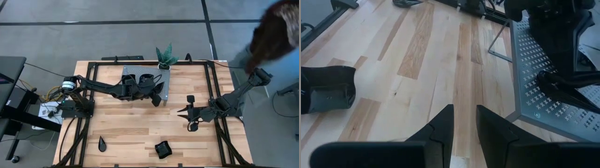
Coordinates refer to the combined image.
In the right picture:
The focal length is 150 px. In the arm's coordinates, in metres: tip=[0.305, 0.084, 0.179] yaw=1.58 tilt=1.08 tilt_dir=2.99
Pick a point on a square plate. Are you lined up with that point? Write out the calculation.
Square plate: at (329, 88)
Going straight down, the gripper lands at: (425, 166)
Error right in the picture ≈ -0.188 m
Error up in the picture ≈ 0.112 m
Picture right, in the arm's axes = (cos(yaw), sin(yaw)) = (cos(1.58), sin(1.58)) = (-0.009, 1.000)
Picture up, in the arm's axes = (-sin(yaw), cos(yaw)) = (-1.000, -0.009)
Move = error right × picture right + error up × picture up = -0.188 × (-0.009, 1.000) + 0.112 × (-1.000, -0.009) = (-0.110, -0.189) m
Goal = tip + move = (0.305, 0.084) + (-0.110, -0.189) = (0.195, -0.105) m
Length of the move = √((-0.110)² + (-0.189)²) = 0.219 m
Lined up (within 0.02 m)? 0.219 ≥ 0.02, so no
